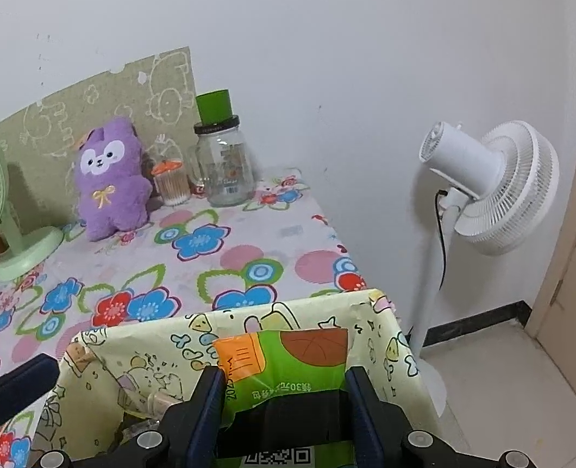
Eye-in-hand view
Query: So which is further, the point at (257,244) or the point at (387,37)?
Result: The point at (387,37)
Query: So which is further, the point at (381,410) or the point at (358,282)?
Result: The point at (358,282)
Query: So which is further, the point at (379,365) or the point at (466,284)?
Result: The point at (466,284)
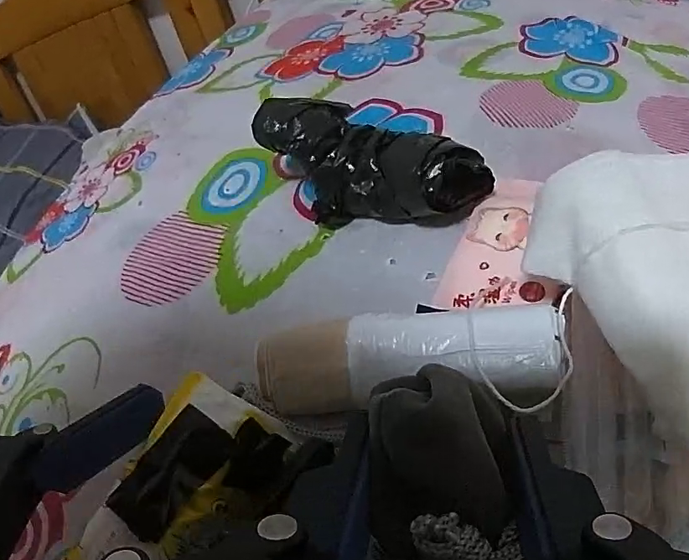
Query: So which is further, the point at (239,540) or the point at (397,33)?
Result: The point at (397,33)
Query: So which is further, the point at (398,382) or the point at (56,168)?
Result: The point at (56,168)
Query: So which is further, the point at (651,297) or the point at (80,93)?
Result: The point at (80,93)
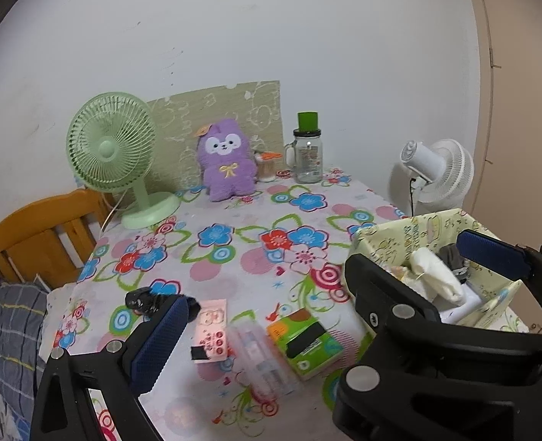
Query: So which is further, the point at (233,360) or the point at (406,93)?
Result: The point at (406,93)
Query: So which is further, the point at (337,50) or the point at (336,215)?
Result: The point at (337,50)
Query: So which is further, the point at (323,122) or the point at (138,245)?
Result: The point at (323,122)
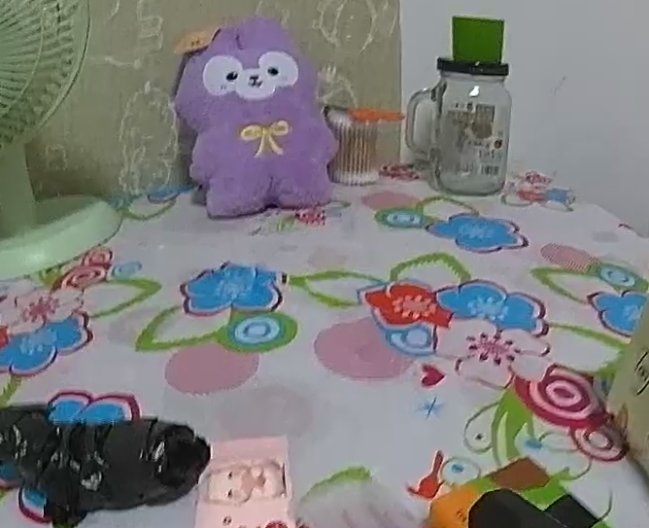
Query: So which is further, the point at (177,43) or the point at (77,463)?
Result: The point at (177,43)
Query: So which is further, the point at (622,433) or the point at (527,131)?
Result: The point at (527,131)
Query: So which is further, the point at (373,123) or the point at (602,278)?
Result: The point at (373,123)
